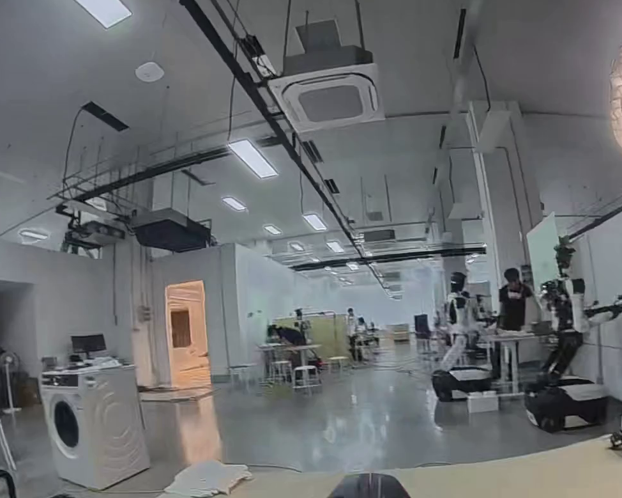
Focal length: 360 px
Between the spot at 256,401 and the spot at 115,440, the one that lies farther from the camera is the spot at 256,401.
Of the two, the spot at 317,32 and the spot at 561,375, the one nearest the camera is the spot at 561,375.
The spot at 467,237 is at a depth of 7.63 m.
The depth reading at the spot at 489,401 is 3.12 m.
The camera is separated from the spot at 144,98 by 5.78 m.
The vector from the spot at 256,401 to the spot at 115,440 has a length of 3.25 m.
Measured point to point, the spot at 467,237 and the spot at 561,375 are 5.62 m apart.
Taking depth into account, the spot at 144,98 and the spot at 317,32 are 3.11 m apart.
